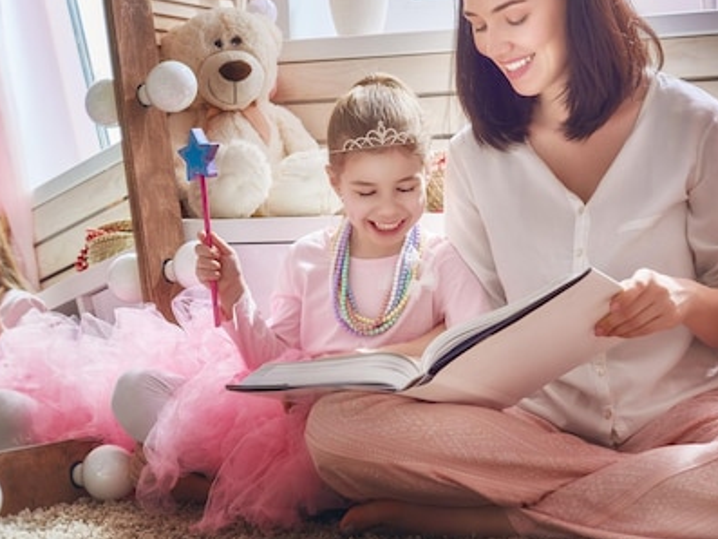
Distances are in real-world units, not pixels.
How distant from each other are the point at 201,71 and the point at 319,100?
0.95 ft

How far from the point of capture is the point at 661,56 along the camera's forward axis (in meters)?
1.58

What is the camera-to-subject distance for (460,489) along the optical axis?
54.6 inches

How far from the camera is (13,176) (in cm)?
151

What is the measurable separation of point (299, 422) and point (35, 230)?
41cm

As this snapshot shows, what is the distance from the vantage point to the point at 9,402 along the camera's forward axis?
1524mm

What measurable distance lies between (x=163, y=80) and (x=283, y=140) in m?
0.40

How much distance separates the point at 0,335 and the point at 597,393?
72 cm

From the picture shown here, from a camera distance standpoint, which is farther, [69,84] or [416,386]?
[69,84]

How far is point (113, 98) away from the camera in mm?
1856

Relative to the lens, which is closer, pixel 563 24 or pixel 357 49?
pixel 563 24

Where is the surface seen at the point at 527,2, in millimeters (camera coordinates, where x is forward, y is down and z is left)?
(1511, -321, -203)

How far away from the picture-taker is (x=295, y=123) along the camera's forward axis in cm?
223

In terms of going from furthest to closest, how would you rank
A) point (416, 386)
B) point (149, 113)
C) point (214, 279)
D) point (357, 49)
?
point (357, 49)
point (149, 113)
point (214, 279)
point (416, 386)

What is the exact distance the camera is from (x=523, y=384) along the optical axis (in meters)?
1.38

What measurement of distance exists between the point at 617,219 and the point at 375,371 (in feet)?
1.36

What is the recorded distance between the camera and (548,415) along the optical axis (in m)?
1.56

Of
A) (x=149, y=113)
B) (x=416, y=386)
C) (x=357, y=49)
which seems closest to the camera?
(x=416, y=386)

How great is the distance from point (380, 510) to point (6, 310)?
0.50m

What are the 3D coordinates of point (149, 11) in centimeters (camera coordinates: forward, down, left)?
(193, -40, 33)

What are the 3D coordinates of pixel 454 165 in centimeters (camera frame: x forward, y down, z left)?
(167, -14, -13)

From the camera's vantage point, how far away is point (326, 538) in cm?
143

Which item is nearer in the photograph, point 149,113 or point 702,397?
point 702,397
